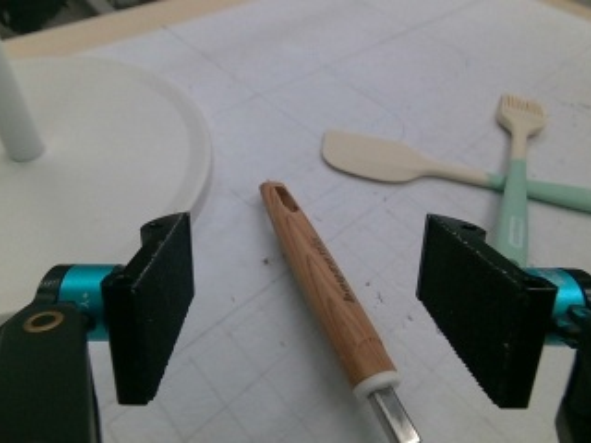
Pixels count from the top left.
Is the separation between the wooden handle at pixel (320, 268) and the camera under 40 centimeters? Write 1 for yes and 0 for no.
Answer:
1
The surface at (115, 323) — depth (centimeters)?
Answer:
6.8 centimeters.
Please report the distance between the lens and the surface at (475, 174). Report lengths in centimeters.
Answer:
26.1 centimeters.
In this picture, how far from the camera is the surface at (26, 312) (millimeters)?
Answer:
63 millimeters.
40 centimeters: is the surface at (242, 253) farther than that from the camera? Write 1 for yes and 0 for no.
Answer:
0
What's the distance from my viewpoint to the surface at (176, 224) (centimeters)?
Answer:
9.3 centimeters.
